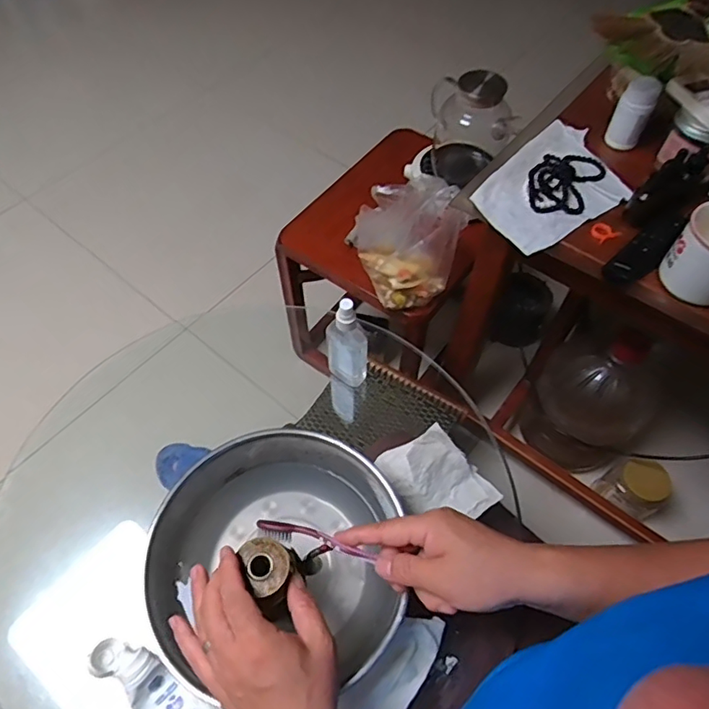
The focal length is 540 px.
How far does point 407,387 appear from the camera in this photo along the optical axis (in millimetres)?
1090

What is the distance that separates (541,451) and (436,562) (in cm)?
87.4

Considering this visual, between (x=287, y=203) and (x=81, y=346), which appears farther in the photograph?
(x=287, y=203)

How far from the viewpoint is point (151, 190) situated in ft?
7.126

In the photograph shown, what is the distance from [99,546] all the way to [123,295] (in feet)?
2.331

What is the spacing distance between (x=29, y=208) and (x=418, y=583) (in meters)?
1.814

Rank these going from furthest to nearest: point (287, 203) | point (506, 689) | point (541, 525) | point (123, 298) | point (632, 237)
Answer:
1. point (287, 203)
2. point (123, 298)
3. point (541, 525)
4. point (632, 237)
5. point (506, 689)

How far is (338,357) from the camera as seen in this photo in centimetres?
64.2

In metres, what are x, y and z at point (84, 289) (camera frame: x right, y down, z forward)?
(-0.835, -0.200, 1.664)

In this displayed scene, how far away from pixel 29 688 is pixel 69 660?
0.094 meters

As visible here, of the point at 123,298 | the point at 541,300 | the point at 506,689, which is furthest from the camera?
the point at 123,298

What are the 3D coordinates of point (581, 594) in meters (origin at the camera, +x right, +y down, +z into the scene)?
(0.169, 0.178, 0.399)

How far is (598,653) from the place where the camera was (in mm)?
346

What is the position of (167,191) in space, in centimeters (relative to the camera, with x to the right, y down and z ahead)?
(-76.1, -66.1, 218.2)

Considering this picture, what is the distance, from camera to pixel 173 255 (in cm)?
177.5

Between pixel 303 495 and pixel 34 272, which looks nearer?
pixel 303 495

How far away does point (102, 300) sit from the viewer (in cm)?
165.1

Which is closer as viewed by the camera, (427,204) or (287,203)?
(427,204)

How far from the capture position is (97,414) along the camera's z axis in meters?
1.337

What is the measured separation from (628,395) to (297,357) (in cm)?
76.3

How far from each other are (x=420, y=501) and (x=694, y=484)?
0.808 m

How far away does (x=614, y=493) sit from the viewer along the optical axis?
112.0 cm

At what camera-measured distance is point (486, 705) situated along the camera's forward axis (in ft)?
1.372
